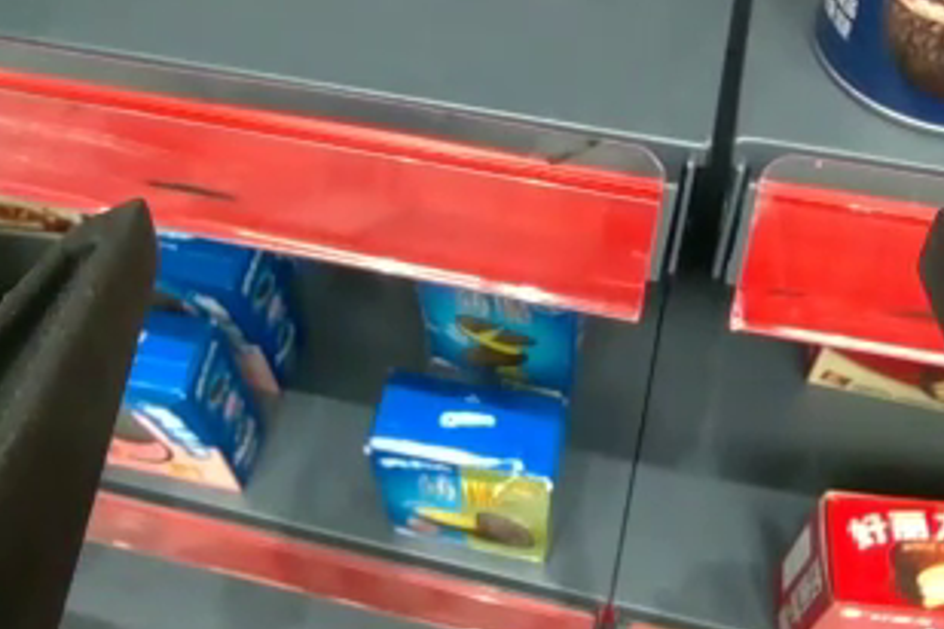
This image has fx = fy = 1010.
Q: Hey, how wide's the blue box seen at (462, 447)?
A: 3.8 in
